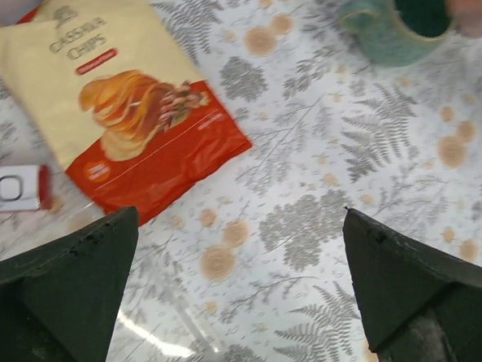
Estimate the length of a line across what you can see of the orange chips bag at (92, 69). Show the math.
True size ≈ 26.9 cm
Endpoints: (43, 1), (182, 194)
Size in pixels = √((182 - 43)² + (194 - 1)²) = 238 px
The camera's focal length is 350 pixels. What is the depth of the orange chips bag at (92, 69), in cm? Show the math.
Depth = focal length × true size / size in pixels = 350 × 26.9 / 238 = 39.6 cm
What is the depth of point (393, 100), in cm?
48.9
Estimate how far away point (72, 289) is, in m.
0.094
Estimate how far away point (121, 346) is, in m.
0.387
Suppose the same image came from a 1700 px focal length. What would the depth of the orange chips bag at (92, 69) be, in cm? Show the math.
Depth = focal length × true size / size in pixels = 1700 × 26.9 / 238 = 192.1 cm
